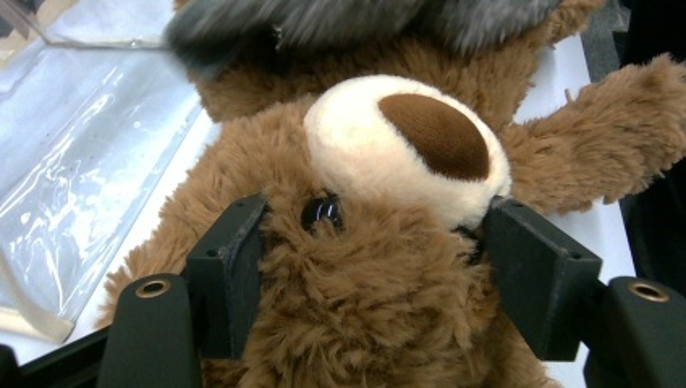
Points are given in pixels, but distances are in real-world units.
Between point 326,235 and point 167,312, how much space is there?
0.04 m

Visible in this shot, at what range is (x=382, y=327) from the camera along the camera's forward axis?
0.257 feet

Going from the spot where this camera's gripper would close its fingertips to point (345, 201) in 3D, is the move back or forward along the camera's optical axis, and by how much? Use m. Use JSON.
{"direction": "back", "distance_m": 0.025}

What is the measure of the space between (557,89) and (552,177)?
14.9 centimetres

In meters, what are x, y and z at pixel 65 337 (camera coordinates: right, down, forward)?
(-0.149, 0.077, 0.187)

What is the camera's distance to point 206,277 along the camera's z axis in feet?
0.22

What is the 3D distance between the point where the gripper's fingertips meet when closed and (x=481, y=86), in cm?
9.0

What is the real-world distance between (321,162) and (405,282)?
0.04 meters

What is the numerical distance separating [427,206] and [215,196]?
57 mm

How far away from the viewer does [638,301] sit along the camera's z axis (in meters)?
0.06

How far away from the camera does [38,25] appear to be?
322 millimetres

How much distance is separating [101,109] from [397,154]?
0.29 metres

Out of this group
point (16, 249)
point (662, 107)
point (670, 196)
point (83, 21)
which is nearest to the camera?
point (662, 107)

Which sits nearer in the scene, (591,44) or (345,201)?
(345,201)

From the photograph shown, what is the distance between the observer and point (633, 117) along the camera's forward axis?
0.12 m

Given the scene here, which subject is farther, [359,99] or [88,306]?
[88,306]

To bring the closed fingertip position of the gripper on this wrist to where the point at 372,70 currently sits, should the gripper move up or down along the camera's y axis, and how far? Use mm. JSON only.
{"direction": "up", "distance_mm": 63}

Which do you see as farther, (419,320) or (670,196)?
(670,196)

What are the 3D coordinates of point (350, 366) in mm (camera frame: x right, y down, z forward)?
(2, 39, 79)

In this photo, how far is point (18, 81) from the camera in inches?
12.41

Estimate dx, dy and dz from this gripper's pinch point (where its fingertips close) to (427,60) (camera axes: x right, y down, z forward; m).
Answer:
(0.029, -0.068, 0.044)

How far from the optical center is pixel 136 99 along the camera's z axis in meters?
0.28

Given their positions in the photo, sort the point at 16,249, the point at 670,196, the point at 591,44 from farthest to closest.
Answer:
the point at 591,44 → the point at 670,196 → the point at 16,249

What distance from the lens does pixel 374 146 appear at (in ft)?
0.29

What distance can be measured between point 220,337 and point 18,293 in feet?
0.72

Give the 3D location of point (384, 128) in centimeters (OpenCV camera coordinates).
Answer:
(1.0, -1.7, 8.9)

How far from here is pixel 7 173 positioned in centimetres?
25.6
